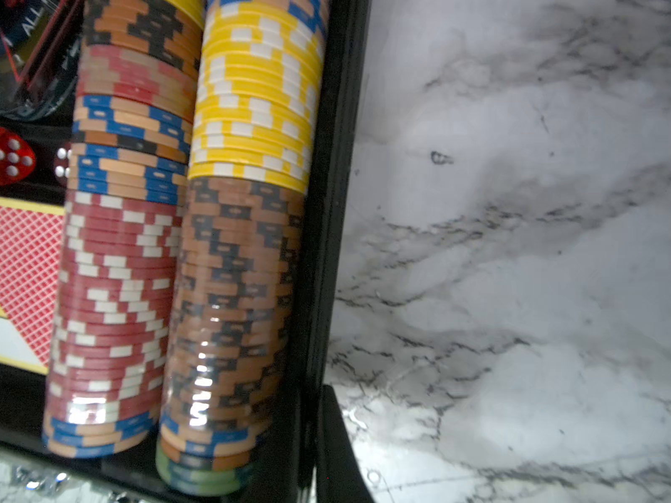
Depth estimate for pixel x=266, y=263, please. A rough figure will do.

The picture puts pixel x=266, y=263 at a depth of 7cm.

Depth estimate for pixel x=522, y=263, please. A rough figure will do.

The picture puts pixel x=522, y=263 at a depth of 11cm.

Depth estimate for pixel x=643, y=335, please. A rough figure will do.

The picture puts pixel x=643, y=335 at a depth of 11cm.

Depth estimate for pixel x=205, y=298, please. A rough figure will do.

The picture puts pixel x=205, y=298 at a depth of 7cm.

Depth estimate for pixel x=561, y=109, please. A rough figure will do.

The picture puts pixel x=561, y=109 at a depth of 11cm.

